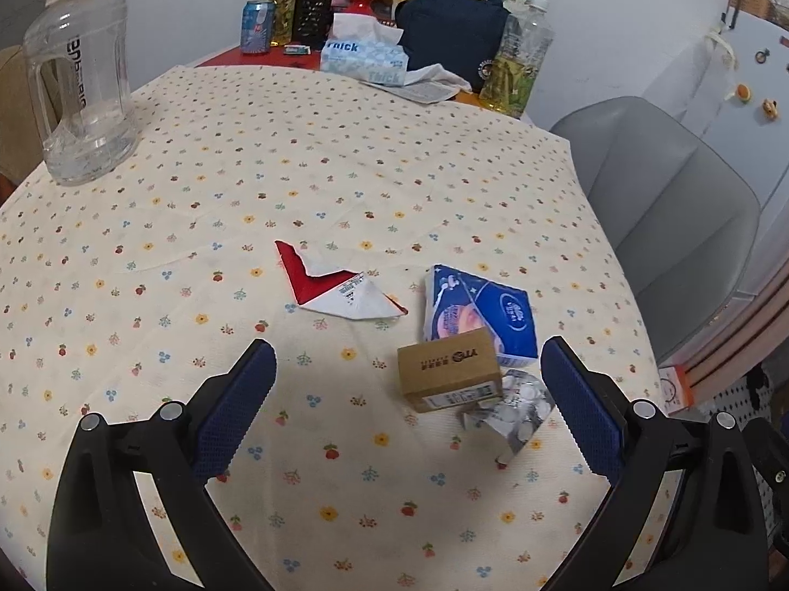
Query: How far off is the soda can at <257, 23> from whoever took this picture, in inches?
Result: Looks like 19.2 inches.
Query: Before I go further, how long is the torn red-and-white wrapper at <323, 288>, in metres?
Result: It measures roughly 0.072 metres.
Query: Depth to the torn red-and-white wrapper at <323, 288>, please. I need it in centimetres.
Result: Approximately 19.2 centimetres.
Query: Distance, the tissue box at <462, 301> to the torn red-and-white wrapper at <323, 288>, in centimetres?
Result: roughly 8.1 centimetres
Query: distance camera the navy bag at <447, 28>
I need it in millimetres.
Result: The camera is 516 millimetres from the navy bag at <447, 28>.
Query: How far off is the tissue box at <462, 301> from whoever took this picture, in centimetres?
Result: I'd say 19.0 centimetres.
